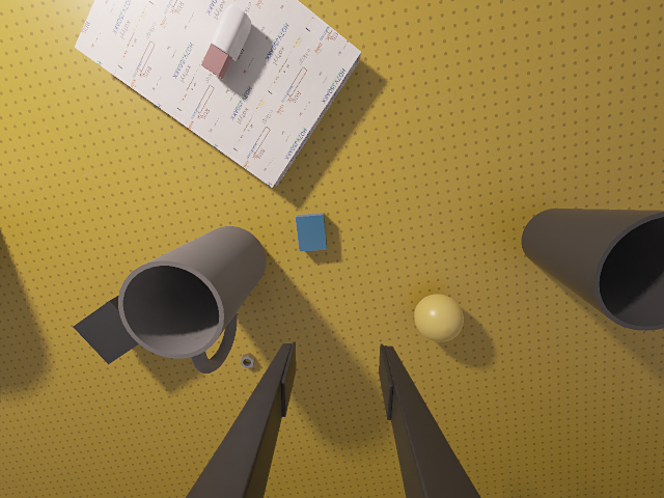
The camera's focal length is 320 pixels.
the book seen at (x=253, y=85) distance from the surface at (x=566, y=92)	25 cm
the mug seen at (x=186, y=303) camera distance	25 cm
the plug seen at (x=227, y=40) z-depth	22 cm
